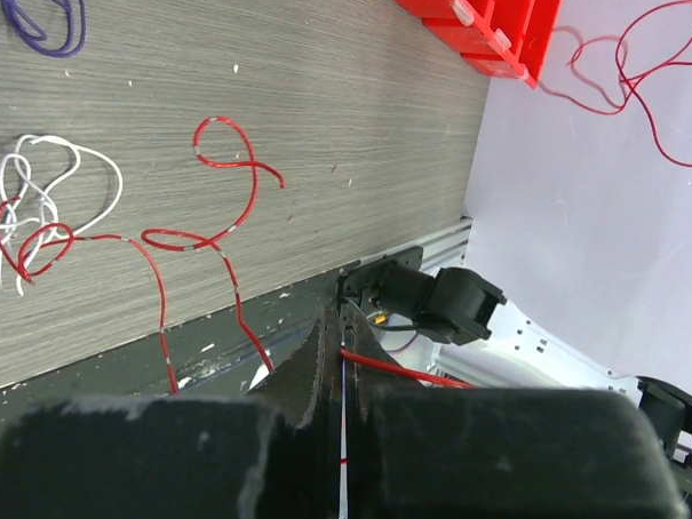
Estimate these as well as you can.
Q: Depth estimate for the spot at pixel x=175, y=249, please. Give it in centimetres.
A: about 32.5 centimetres
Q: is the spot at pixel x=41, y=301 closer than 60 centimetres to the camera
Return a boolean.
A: true
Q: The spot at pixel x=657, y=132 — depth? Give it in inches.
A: about 25.1 inches
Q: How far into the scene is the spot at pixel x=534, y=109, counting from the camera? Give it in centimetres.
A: about 72.2 centimetres
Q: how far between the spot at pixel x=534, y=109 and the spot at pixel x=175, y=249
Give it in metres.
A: about 0.631 metres
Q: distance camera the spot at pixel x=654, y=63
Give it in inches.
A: about 24.5 inches
